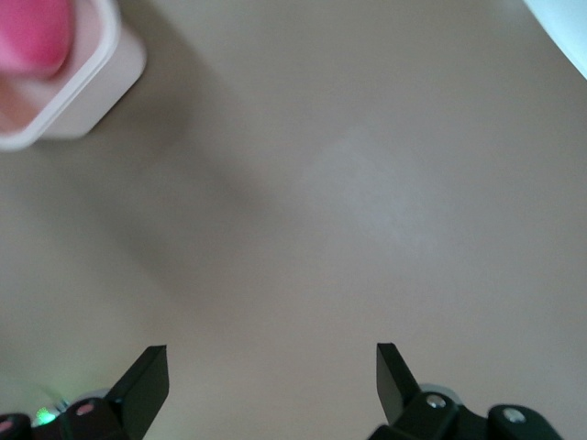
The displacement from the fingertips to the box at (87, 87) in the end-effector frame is 24.3 cm left, 19.2 cm up and 29.6 cm forward.
